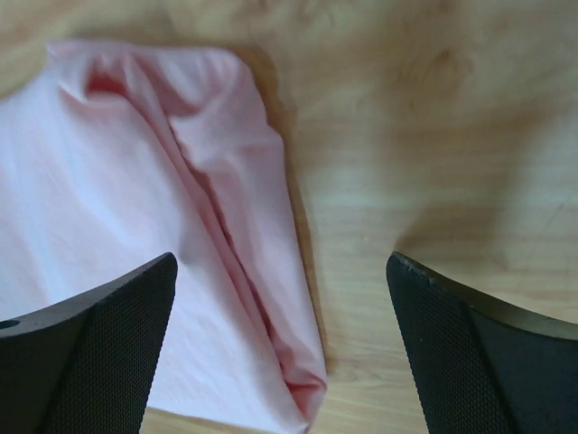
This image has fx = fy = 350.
Q1. Give me the range from the camera to the surface at (252, 376). (in cm)
A1. about 17.1 centimeters

Q2. The surface at (560, 181) closer than the surface at (538, 378)?
A2. no

Q3. Which one is more distant from the lens: the surface at (328, 241) or the surface at (442, 130)?
A3. the surface at (328, 241)

Q4. Looking at this photo, is the surface at (191, 293) or the surface at (171, 341) farther from where the picture was taken?
A4. the surface at (171, 341)

Q5. Say how far the surface at (328, 241) is from the surface at (171, 341). (in cm)
A5. about 10.2 centimeters

Q6. Let me check the distance from the surface at (252, 376) to the surface at (191, 293). (in cm)
A6. about 5.2 centimeters

